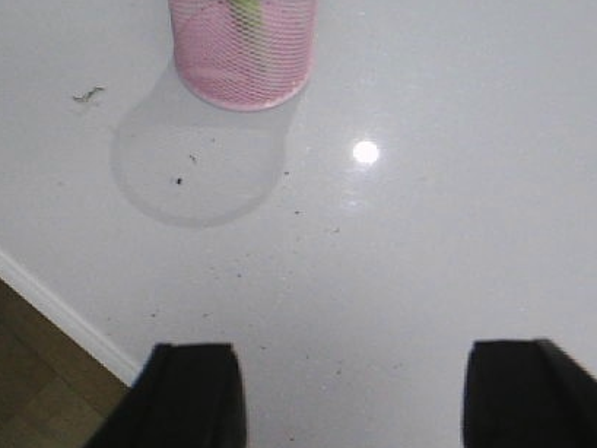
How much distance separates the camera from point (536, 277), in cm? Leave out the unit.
37.8
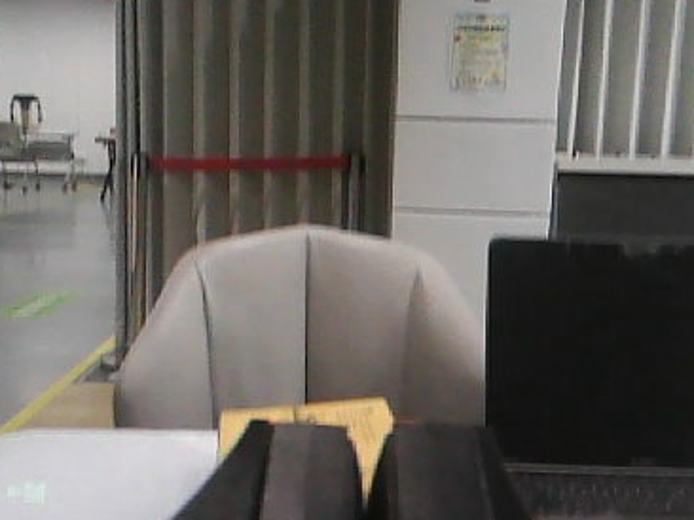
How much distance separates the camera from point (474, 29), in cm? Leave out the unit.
325.5
